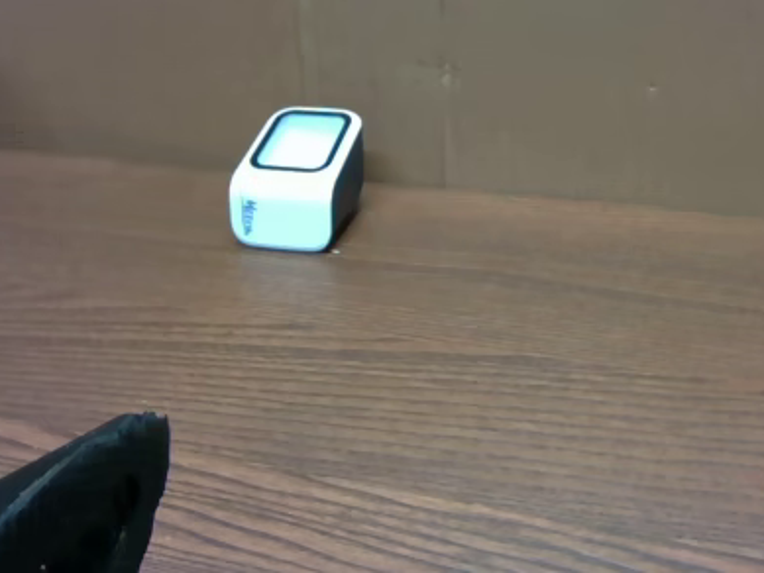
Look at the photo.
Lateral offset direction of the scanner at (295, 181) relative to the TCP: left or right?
Left
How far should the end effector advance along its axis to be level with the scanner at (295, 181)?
About 40.5 centimeters
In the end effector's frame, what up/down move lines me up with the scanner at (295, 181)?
11.5 centimeters down
